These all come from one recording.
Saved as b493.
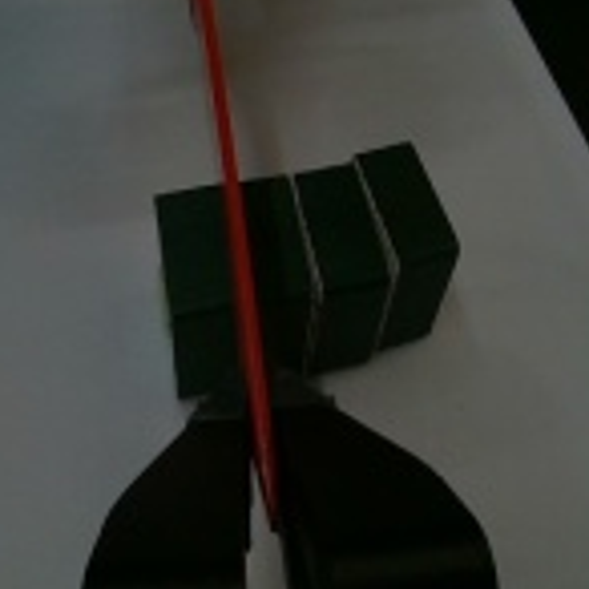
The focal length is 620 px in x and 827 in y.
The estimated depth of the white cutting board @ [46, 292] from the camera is 0.221 metres.
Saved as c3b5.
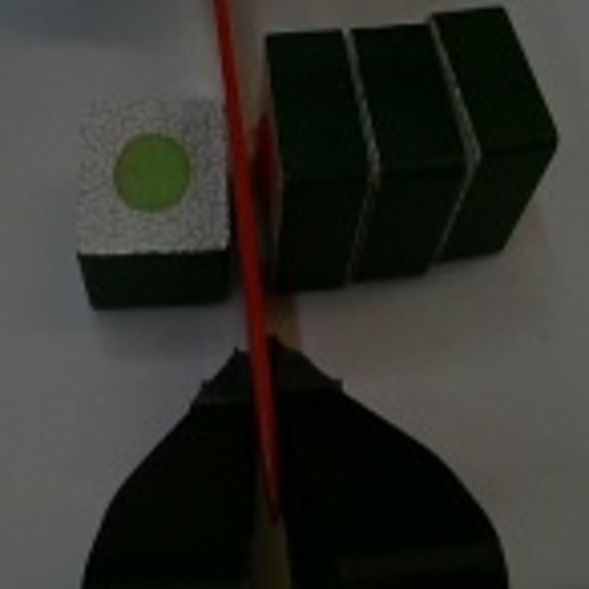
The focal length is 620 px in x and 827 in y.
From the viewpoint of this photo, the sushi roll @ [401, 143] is 0.136 metres away.
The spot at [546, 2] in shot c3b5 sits 0.212 metres from the camera.
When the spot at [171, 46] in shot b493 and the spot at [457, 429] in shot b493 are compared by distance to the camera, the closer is the spot at [457, 429] in shot b493.
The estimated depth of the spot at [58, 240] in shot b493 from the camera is 0.232 metres.
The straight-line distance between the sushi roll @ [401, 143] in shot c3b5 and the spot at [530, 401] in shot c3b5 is 0.061 metres.
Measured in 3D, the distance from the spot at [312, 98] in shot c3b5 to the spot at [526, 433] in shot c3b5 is 0.079 metres.
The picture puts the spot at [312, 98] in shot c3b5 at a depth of 0.139 metres.
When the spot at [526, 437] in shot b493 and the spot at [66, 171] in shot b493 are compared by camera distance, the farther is the spot at [66, 171] in shot b493.
